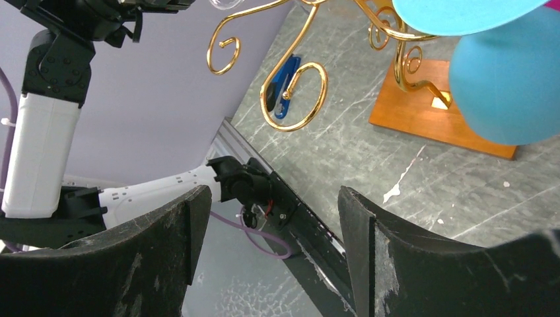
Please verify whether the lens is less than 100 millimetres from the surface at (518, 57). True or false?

False.

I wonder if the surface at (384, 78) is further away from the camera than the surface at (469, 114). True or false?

True.

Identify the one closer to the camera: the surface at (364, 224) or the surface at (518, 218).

The surface at (364, 224).

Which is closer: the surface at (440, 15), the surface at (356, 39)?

The surface at (440, 15).

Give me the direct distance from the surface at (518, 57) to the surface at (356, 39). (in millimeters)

459 millimetres.

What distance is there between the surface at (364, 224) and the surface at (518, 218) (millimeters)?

365 millimetres.

